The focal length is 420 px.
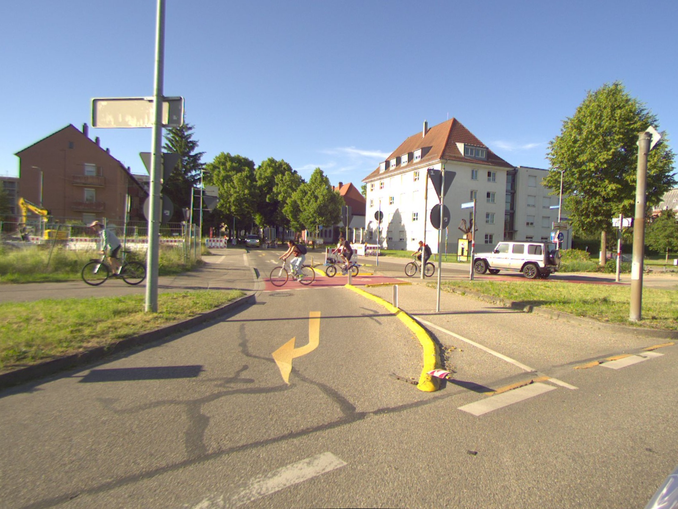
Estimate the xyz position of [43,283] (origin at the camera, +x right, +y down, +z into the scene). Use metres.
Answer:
(-8.54, 0.82, 12.66)

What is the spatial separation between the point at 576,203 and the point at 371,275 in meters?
18.0

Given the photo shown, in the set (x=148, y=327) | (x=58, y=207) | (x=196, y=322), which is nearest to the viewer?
(x=148, y=327)

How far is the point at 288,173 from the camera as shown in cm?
7798

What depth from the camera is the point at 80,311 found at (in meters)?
7.45

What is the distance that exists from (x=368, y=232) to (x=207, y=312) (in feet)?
216

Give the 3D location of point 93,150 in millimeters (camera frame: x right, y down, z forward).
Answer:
(-28191, -11498, 49798)

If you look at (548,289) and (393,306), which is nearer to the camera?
(393,306)

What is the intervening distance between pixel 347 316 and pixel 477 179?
49870mm

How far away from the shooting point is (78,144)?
49.2 meters

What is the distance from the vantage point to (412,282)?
15.8 meters

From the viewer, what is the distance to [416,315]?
8.88 meters

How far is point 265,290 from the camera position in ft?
43.9

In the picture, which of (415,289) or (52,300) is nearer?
(52,300)

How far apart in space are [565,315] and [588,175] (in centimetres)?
2167

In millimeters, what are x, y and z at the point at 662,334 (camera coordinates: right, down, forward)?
(5790, 1373, 7276)

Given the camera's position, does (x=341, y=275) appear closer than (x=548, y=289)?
No

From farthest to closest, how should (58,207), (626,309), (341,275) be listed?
(58,207) → (341,275) → (626,309)

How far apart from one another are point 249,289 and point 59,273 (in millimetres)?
6202

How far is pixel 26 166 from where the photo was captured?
47.7 m

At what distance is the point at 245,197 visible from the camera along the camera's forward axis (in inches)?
2985

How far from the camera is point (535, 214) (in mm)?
57808

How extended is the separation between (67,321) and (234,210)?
71.5 metres
